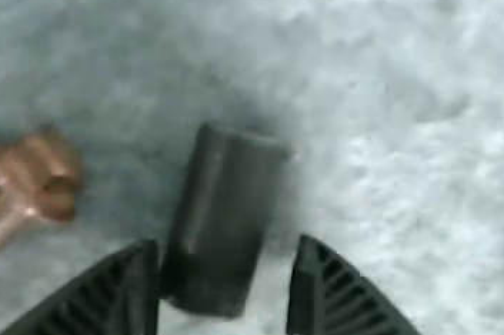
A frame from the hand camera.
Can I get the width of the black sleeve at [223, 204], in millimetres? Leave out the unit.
17
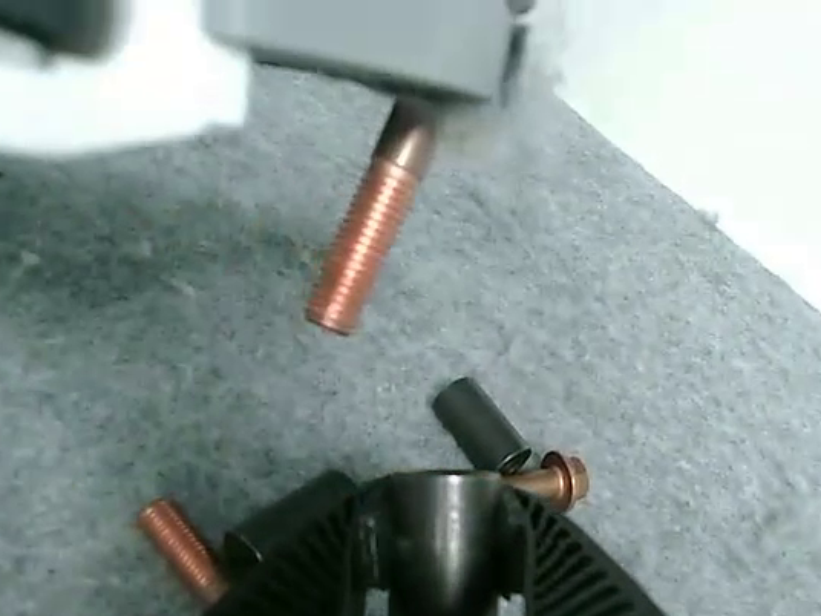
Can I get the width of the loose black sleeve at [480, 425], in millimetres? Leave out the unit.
18
